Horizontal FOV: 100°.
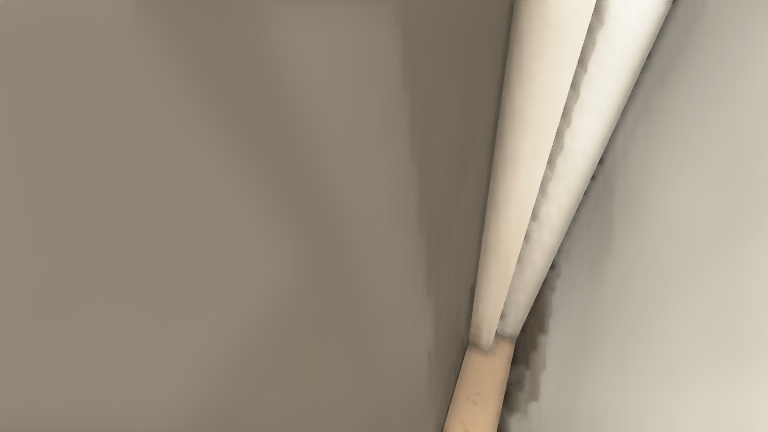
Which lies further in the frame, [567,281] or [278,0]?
[567,281]

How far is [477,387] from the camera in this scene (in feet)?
3.317

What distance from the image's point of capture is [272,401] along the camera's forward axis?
0.324 ft

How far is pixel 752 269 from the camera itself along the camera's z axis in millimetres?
127

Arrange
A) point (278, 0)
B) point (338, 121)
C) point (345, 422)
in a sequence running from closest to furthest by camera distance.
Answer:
point (278, 0), point (338, 121), point (345, 422)

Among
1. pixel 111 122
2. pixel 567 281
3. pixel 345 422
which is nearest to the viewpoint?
pixel 111 122

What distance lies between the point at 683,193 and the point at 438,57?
0.172 meters

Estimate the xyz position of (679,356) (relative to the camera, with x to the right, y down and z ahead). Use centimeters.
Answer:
(14.4, 6.8, 15.9)

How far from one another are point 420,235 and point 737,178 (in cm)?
15.4

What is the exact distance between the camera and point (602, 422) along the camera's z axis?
22.8 centimetres

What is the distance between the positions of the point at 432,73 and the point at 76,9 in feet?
0.458

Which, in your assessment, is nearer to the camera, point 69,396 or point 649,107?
point 69,396

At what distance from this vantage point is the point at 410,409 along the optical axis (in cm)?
33.6

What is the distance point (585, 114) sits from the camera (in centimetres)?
44.0

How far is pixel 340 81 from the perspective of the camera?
0.300 ft

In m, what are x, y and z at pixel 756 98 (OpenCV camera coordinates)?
(0.174, -0.055, 0.152)

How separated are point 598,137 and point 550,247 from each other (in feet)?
0.912

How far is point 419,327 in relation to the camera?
0.908 ft

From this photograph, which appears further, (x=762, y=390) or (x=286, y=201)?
(x=762, y=390)

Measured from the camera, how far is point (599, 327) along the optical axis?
287 mm

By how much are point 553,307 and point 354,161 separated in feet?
1.797

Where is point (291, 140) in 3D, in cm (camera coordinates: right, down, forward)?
(-2.2, -1.8, 7.9)

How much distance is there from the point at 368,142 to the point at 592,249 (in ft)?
1.224
